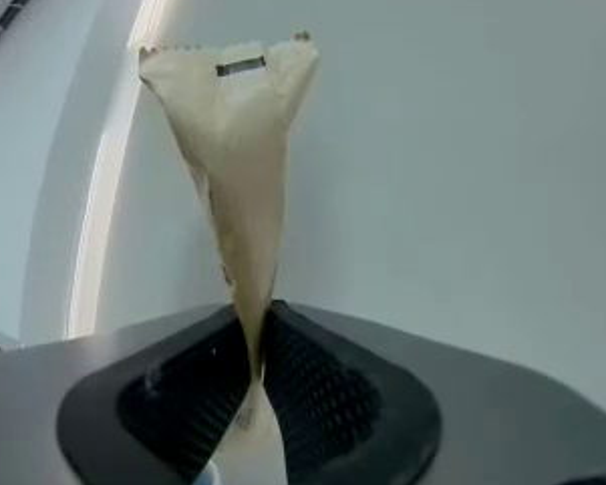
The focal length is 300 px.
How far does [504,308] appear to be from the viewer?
33.3cm

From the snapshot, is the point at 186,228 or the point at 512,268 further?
the point at 186,228

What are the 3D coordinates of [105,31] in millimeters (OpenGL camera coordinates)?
(-470, 478, -504)

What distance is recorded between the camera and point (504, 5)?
31.9 cm

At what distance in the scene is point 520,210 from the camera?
0.328 metres

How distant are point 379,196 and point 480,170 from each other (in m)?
0.129

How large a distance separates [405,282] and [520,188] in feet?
0.578

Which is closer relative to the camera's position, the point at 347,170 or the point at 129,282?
the point at 347,170

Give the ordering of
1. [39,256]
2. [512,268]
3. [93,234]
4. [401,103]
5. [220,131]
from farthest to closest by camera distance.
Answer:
[93,234]
[39,256]
[401,103]
[512,268]
[220,131]

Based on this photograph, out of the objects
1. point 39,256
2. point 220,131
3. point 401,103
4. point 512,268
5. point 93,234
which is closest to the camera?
point 220,131

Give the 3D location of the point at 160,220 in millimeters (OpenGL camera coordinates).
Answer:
(-262, 31, -526)

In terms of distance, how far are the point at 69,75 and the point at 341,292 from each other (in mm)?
688

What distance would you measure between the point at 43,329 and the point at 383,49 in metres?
0.793

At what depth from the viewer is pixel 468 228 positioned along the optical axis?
351mm

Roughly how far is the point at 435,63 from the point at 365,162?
6.88 inches

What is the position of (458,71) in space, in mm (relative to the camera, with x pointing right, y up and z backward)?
(220, 217, -351)

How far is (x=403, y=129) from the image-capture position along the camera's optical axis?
0.379 metres

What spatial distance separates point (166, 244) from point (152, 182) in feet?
0.441

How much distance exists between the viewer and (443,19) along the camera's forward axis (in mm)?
354

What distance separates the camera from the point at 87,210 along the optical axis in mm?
553

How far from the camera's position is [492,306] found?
0.339 m

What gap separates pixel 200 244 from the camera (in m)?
0.490

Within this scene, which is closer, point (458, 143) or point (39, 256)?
point (458, 143)
